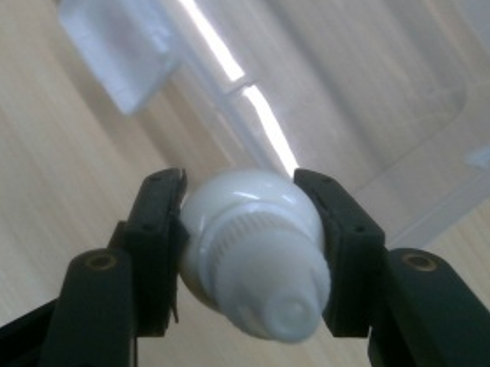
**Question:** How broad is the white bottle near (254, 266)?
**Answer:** 30 millimetres or so.

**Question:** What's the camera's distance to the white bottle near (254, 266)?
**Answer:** About 68 millimetres from the camera.

